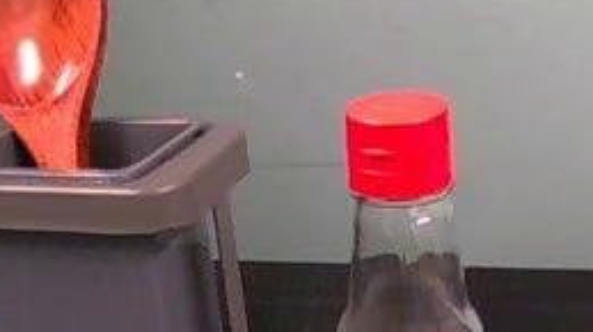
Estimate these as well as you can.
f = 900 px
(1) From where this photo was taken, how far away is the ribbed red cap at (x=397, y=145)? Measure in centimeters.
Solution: 23.2
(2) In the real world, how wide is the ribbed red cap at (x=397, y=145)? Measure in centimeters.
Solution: 2.8
